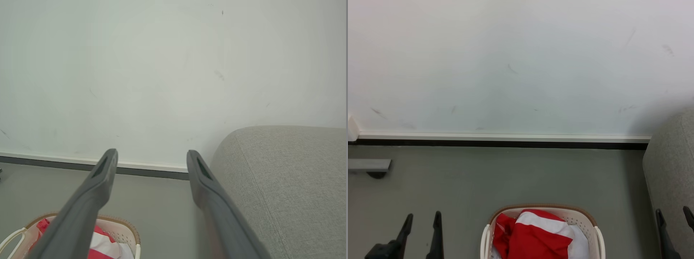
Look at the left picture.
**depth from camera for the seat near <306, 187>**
around 11 in

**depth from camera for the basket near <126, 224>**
around 16 in

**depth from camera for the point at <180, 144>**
around 27 in

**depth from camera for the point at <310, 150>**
around 14 in

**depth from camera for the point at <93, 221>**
around 3 in

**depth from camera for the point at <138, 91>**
around 23 in

